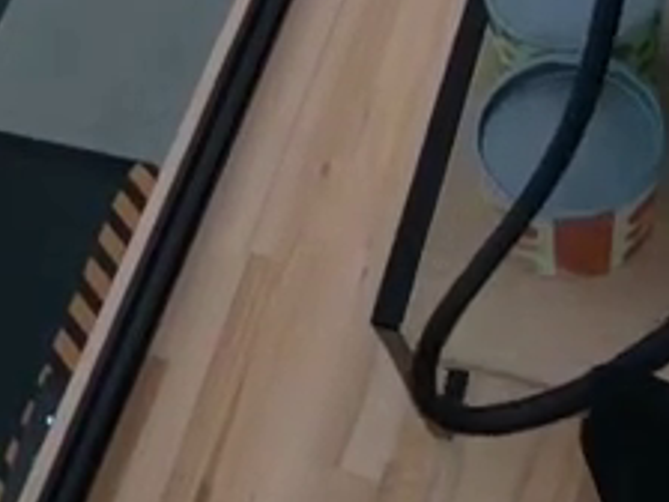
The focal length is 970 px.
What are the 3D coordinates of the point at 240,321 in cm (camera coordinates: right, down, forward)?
(-5.7, 4.1, 56.9)

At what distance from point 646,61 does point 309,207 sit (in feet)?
0.82

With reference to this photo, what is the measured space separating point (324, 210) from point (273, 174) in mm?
43

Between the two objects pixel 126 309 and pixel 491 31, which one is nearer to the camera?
pixel 491 31

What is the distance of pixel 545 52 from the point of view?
0.36 metres

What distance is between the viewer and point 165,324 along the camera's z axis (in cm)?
57.8

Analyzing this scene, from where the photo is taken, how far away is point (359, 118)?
0.60m

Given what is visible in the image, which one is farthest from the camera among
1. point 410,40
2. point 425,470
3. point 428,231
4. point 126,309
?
point 410,40

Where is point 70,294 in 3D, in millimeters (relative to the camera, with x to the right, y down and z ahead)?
(-445, 73, 1579)

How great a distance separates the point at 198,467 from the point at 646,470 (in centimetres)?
46.1

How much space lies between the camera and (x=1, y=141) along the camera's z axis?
174.3 cm

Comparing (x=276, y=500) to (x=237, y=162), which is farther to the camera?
(x=237, y=162)

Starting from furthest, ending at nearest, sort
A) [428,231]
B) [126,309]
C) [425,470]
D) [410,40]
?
[410,40] → [126,309] → [425,470] → [428,231]

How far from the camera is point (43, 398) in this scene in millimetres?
1505

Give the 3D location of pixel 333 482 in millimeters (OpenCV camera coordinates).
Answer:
(-3, 123, 520)

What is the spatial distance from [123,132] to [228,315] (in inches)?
47.73

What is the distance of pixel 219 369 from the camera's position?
0.56 metres

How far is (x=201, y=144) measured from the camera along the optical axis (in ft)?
1.99

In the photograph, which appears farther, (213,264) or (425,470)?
(213,264)

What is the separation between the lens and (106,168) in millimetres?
1666

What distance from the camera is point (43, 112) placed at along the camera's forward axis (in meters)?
1.77

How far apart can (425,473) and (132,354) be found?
0.18 meters

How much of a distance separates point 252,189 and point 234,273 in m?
0.06
